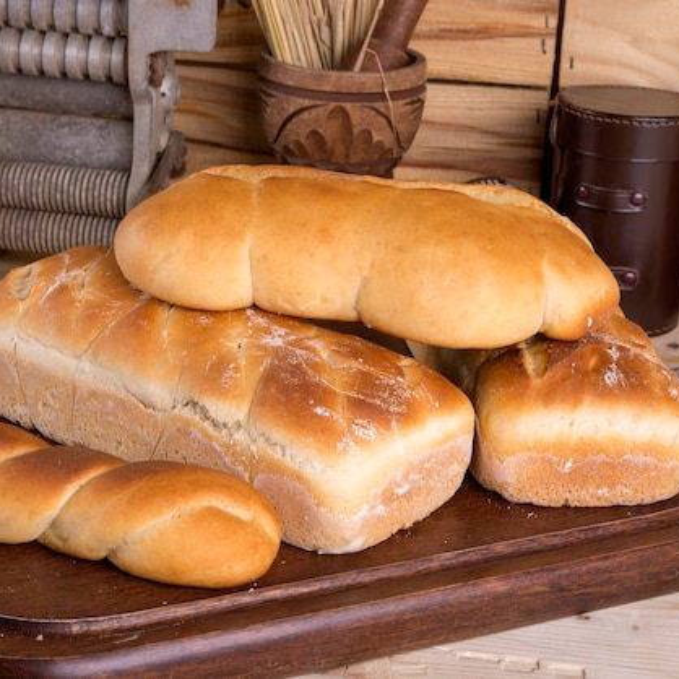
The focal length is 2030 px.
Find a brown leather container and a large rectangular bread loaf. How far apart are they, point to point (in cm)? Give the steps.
Brown leather container: at (634, 185), depth ~ 139.0 cm
Large rectangular bread loaf: at (223, 398), depth ~ 113.3 cm
Offset across the image ~ 30.7 cm
Depth offset = 139.0 - 113.3 = 25.7 cm
Distance = sqrt(offset across the image**2 + depth offset**2) = sqrt(30.7**2 + 25.7**2) = 40.0 cm
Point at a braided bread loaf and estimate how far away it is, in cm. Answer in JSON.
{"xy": [60, 497], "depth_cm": 108.8}
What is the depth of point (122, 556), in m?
1.074
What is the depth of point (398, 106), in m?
1.407
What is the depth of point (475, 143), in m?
1.554
